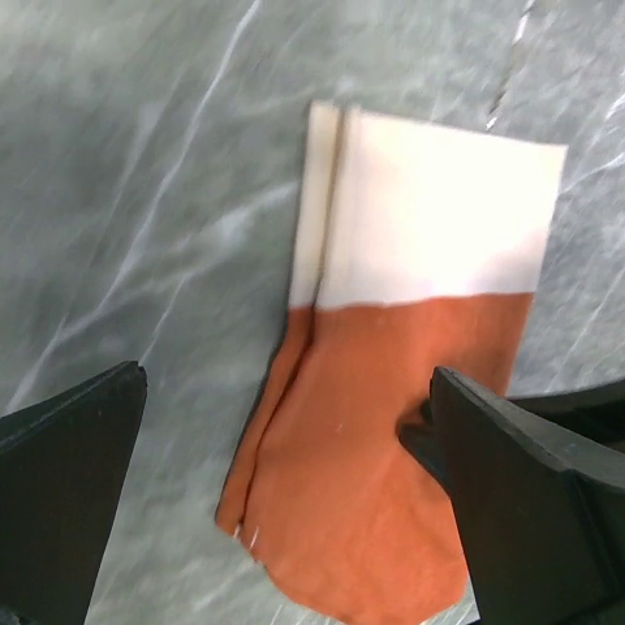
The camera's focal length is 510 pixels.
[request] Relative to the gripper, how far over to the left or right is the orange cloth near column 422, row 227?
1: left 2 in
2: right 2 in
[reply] 2
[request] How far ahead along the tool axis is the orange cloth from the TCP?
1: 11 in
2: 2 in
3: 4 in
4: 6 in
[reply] 3
